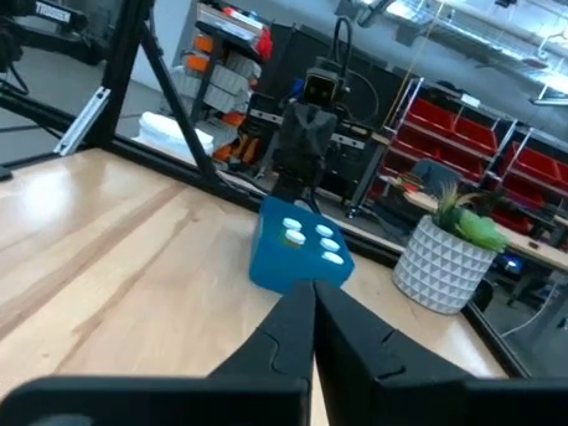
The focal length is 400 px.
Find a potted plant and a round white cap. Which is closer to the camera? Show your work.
Potted plant: at (458, 242), depth ≈ 61.8 cm
Round white cap: at (328, 243), depth ≈ 55.8 cm
Comparison: 55.8 < 61.8
Closer to the camera: round white cap
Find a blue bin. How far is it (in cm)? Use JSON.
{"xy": [287, 261], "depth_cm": 48.4}
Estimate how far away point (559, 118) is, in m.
4.574
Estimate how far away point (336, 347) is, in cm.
7.7
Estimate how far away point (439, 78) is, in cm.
467.1
